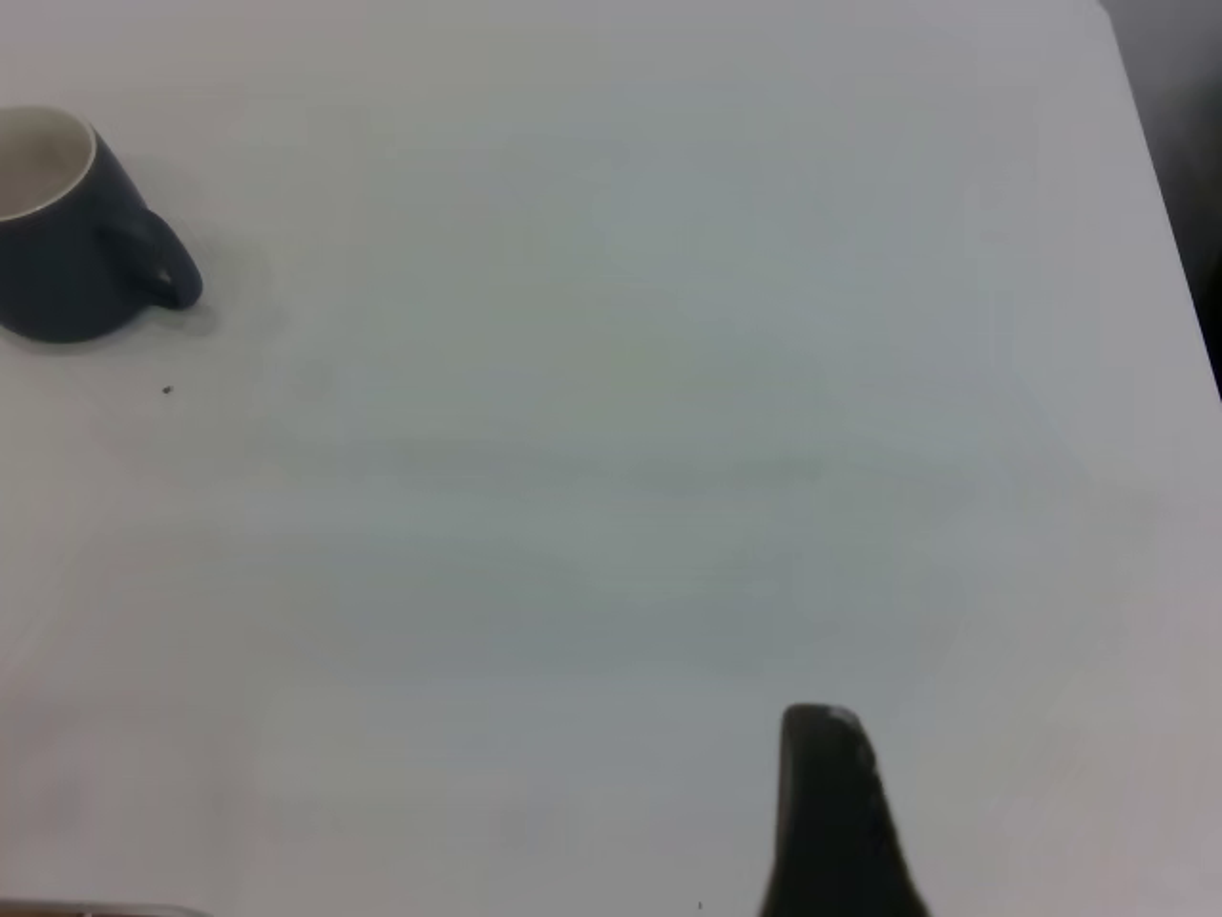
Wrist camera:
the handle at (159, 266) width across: 31 mm
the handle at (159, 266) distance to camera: 564 mm
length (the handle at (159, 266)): 54 mm
